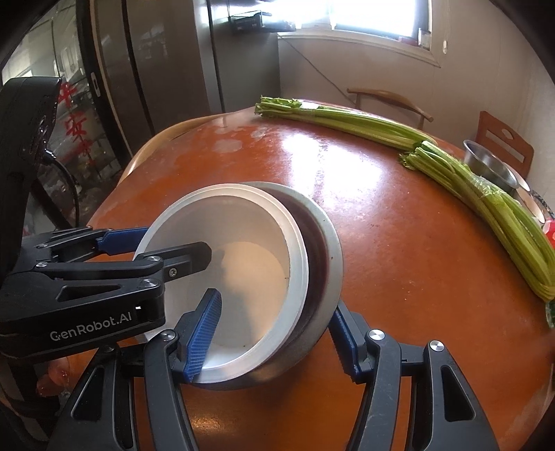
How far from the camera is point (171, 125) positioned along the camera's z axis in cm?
85.7

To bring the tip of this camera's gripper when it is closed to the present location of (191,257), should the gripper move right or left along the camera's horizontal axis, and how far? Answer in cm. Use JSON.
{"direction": "left", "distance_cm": 5.1}

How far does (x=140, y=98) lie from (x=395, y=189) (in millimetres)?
1216

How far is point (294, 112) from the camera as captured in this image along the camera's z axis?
0.418 m

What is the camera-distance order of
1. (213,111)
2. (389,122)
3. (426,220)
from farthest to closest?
1. (213,111)
2. (389,122)
3. (426,220)

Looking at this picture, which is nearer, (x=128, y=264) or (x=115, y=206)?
(x=128, y=264)

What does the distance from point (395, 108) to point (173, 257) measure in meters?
1.263

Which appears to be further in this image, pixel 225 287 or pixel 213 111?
pixel 213 111

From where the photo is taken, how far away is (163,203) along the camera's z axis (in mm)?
278

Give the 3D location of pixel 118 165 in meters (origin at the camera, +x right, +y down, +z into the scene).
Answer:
(-1.296, -0.603, 1.369)

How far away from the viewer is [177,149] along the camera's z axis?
384mm

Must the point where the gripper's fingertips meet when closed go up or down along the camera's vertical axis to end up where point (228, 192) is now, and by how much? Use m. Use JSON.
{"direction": "up", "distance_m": 0.062}

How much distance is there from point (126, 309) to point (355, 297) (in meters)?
0.178

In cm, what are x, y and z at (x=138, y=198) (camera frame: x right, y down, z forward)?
(-21.5, -6.2, 29.0)

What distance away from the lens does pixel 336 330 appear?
3.54 inches

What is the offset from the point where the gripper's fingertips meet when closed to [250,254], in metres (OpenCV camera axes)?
(-0.016, -0.025, 0.009)

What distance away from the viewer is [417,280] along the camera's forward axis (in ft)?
0.609

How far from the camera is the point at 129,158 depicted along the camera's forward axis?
4.181 ft

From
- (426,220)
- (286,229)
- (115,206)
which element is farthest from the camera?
(115,206)

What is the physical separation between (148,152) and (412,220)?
639mm

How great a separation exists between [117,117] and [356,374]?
1678 millimetres

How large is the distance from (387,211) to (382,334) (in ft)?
0.707

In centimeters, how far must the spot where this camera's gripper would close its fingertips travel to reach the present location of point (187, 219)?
7.4

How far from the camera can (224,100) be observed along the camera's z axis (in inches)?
29.36

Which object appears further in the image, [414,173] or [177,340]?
[414,173]

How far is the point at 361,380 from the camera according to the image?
0.062 meters

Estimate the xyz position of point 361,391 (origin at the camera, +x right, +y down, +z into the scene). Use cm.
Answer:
(7.0, 12.3, 12.8)
